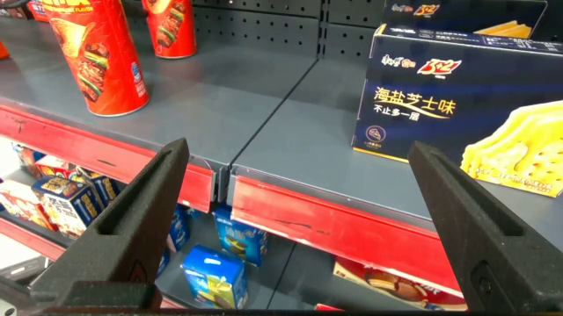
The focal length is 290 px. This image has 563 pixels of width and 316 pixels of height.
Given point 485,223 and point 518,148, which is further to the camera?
point 518,148

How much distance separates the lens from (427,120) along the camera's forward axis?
0.758ft

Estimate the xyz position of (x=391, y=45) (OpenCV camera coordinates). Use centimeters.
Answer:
(8.1, -8.2, 20.8)

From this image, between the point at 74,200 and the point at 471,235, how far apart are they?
0.688 m

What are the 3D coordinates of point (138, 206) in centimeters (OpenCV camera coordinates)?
(-4.1, 1.4, 8.4)

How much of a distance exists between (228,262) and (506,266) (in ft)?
1.661

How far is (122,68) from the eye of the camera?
30.7 cm

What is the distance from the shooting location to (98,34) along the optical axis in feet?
0.923

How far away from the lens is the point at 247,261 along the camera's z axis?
63.6cm

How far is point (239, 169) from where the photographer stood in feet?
0.842

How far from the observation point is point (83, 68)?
0.966 ft

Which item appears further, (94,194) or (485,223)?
(94,194)

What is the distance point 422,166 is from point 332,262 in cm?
58.6

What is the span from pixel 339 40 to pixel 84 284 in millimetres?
475

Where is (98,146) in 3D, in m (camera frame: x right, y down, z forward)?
(-0.191, -0.013, 0.300)

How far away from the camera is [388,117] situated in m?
0.243

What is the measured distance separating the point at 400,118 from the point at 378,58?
5.5cm

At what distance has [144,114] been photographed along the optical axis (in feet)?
1.088

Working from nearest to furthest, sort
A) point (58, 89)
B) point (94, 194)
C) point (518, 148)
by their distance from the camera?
point (518, 148)
point (58, 89)
point (94, 194)

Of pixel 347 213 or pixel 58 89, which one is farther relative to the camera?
pixel 58 89

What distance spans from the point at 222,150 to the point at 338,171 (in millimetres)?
111

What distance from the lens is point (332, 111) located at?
1.107ft

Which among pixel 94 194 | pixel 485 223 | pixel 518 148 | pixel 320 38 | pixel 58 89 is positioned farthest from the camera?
pixel 94 194
